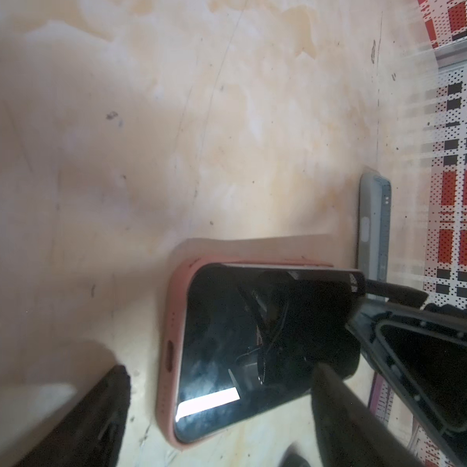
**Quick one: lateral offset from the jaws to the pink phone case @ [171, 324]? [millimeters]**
Left by 18 millimeters.

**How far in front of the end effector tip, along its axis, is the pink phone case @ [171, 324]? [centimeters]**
1.9 centimeters.

